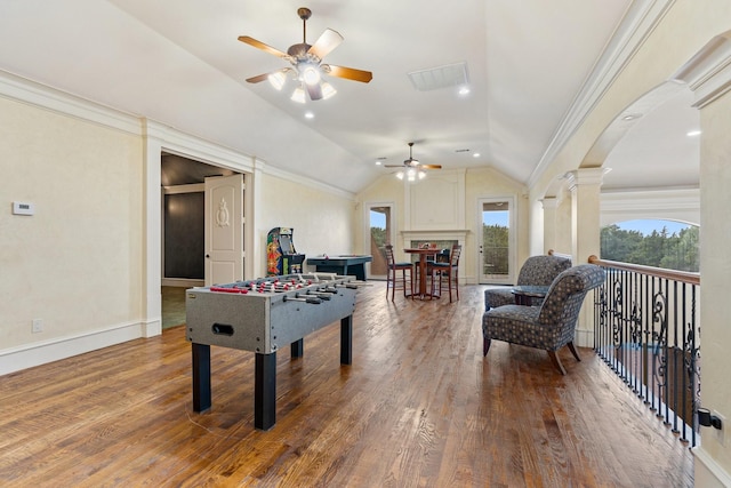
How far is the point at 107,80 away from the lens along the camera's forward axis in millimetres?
3434

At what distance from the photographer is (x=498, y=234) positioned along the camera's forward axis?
30.3ft

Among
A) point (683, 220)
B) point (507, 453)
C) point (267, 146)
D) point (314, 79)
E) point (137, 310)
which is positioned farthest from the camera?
point (683, 220)

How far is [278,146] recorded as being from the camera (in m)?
6.17

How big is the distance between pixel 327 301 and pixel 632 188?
27.6ft

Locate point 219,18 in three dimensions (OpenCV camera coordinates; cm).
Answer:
(-127, -196, 302)

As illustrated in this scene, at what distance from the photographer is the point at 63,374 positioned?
9.75 feet

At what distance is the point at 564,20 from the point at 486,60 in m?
1.22

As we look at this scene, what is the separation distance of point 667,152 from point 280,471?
677 cm

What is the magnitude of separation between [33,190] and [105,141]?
0.88m

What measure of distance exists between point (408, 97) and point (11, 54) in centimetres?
397

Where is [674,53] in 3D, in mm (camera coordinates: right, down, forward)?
(1630, -1006, 1829)

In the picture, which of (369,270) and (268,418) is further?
(369,270)

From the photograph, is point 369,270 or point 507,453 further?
point 369,270

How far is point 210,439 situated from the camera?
79.1 inches

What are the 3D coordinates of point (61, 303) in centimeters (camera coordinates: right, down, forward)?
(-295, 58, 337)

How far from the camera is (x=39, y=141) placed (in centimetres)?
319

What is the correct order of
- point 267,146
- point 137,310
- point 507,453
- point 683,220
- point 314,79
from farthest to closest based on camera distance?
point 683,220, point 267,146, point 137,310, point 314,79, point 507,453

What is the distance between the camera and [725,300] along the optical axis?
143 cm

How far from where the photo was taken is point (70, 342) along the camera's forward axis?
3.41 meters

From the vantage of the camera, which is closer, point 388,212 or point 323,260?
point 323,260

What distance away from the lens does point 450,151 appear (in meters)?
7.60

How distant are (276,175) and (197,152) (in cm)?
204
